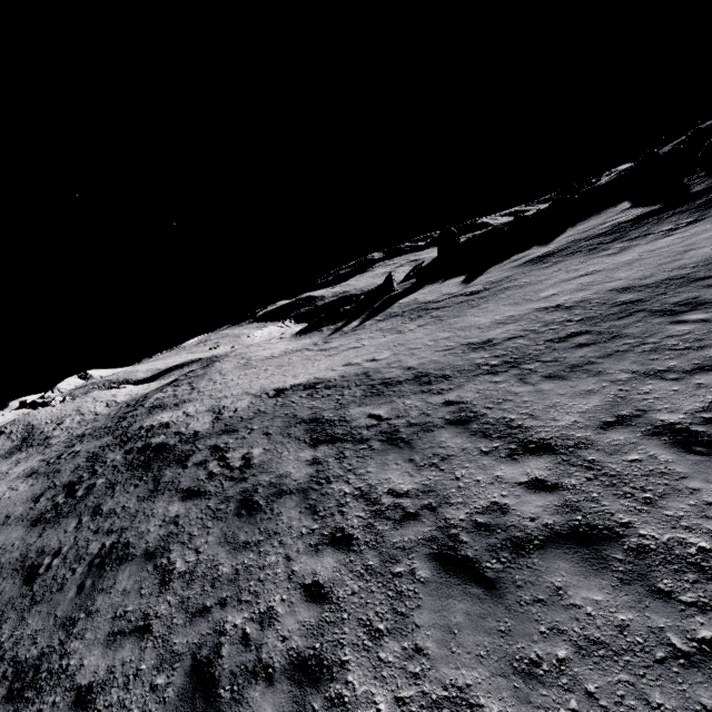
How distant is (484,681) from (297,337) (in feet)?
112

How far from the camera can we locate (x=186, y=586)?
23.8ft

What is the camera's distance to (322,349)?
83.6 ft

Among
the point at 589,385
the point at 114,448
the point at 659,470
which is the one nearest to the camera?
the point at 659,470

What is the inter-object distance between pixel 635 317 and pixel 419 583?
32.3ft

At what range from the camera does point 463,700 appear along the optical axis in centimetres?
380

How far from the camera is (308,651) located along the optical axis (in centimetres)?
500

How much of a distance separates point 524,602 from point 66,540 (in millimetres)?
12929

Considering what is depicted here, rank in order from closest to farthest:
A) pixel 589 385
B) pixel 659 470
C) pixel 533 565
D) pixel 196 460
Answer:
pixel 533 565 < pixel 659 470 < pixel 589 385 < pixel 196 460

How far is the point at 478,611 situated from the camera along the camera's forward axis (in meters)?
4.54

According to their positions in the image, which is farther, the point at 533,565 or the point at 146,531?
the point at 146,531

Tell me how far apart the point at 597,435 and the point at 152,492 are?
12.7 metres

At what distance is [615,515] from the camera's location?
488 cm

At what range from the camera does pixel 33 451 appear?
28.4m

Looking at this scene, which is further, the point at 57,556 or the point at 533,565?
the point at 57,556

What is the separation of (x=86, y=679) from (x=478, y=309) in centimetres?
1943

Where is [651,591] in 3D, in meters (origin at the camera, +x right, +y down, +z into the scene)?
(3.26, 2.60, 3.93)

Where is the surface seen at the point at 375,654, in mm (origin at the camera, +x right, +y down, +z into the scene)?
(252, 3864, 4605)

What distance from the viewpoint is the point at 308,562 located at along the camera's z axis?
654cm

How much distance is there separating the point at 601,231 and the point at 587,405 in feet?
78.2

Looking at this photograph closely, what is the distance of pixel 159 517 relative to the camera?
399 inches

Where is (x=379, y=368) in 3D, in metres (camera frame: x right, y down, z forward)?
(1.04, 0.56, 15.52)

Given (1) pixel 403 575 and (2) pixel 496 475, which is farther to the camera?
(2) pixel 496 475
